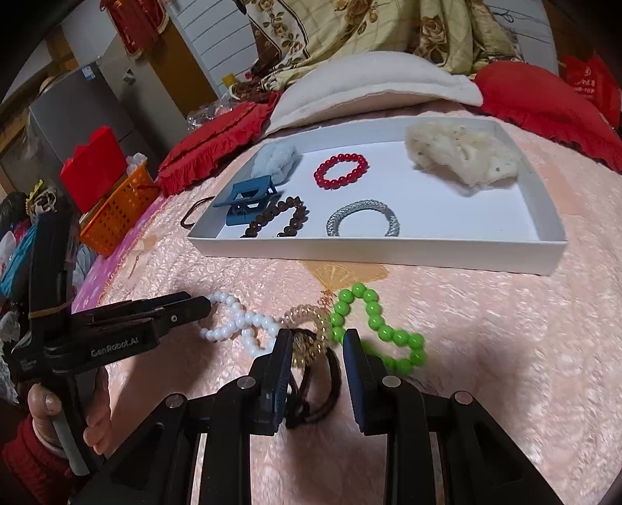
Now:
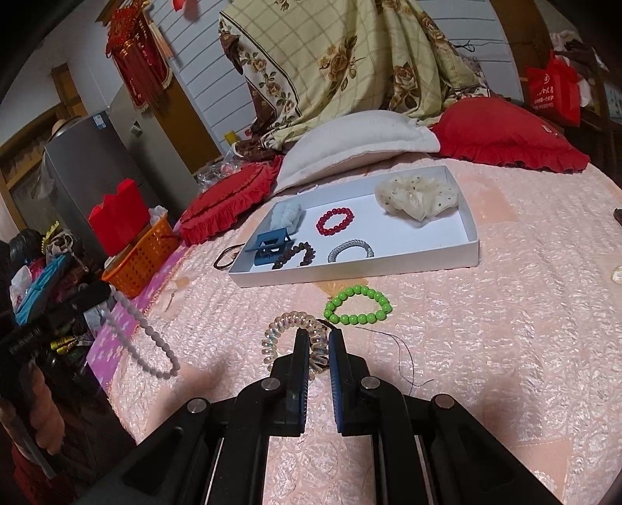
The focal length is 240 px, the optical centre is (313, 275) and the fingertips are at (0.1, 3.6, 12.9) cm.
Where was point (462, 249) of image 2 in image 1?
[538, 249]
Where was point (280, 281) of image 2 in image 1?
[254, 254]
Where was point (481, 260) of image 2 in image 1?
[555, 267]
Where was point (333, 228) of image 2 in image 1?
[338, 180]
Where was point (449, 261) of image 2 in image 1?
[516, 261]
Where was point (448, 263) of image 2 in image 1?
[513, 264]
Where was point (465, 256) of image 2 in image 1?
[539, 259]
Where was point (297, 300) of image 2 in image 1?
[274, 288]
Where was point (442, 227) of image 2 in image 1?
[500, 202]
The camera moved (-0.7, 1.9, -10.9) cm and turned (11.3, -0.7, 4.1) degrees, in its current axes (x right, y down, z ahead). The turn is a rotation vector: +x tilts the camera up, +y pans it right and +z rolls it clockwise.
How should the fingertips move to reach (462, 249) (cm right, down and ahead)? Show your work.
Match in image 1: (538, 249)
Lens distortion: too large to triangulate
Depth ≈ 20.2 cm
Right of the camera ≈ 14.6 cm
Down from the camera ≈ -2.5 cm
From the fingertips = (right, down, depth) - fingertips = (14.6, -2.5, 20.2) - (0.1, 3.6, 12.9) = (14.5, -6.1, 7.3) cm
Between the fingers? no
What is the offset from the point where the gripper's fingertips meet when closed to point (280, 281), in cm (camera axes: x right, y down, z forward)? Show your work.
Match in image 1: (254, 254)
Lens distortion: small
With the camera's turn undone = (254, 254) rotated by (-11.3, 0.7, -4.1) degrees = (257, 306)
Parallax in y = 306 - 281 = 25 px
Pixels from centre = 306 - 275 = 31 px
Depth = (focal length * move down - pixels from centre * move ahead) / parallax = (240 * 1.9 - 31 * (-10.9)) / 25 = (456 - (-337.9)) / 25 = 793.9 / 25 = 31.8 cm
Right of the camera = (x - centre x) * depth / focal length = (280 - 313) * 31.8 / 240 = -4.4 cm
Down from the camera = (y - centre y) * depth / focal length = (281 - 275) * 31.8 / 240 = 0.8 cm
From the fingertips = (right, down, depth) - fingertips = (-4.4, 0.8, 31.8) - (0.1, 3.6, 12.9) = (-4.5, -2.8, 18.9) cm
Between the fingers? no
